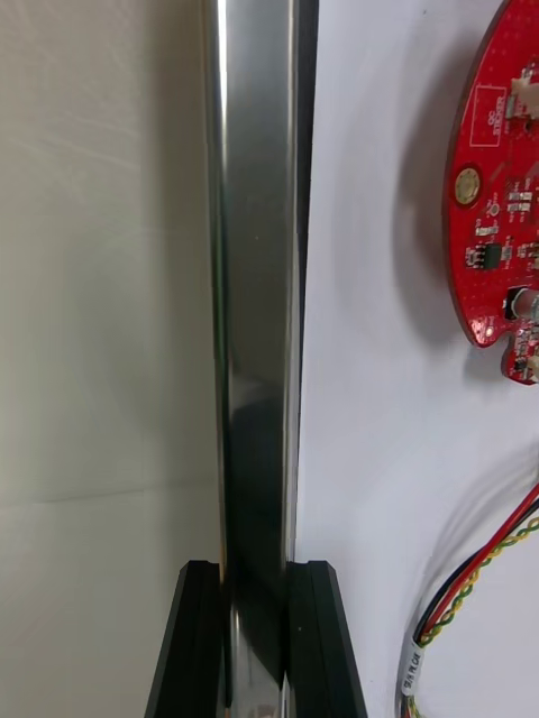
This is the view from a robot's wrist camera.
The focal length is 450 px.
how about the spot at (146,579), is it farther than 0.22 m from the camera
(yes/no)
no

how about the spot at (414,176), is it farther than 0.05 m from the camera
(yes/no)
yes

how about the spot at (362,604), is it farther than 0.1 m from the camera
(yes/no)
yes

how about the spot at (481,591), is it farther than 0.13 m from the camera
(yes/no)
yes

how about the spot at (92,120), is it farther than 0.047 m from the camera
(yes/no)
yes

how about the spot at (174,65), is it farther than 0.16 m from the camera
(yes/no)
no

